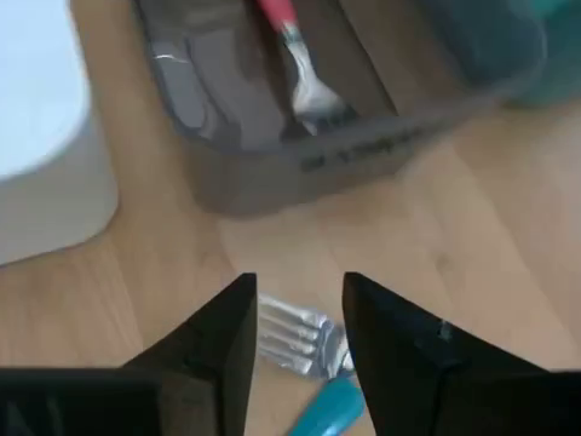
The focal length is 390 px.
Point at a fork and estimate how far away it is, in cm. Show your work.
Location: (303, 340)
Edges: (294, 371), (313, 310)
Span in pixels = √((313 − 294)² + (371 − 310)²) = 64 px
True span ≈ 2.7 cm
Distance = focal length × true span / span in pixels = 390 × 2.7 / 64 = 16.5 cm
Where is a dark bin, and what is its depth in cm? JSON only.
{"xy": [496, 61], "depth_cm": 20.8}
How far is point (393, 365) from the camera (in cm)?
7.4
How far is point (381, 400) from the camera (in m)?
0.08
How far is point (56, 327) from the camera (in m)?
0.16
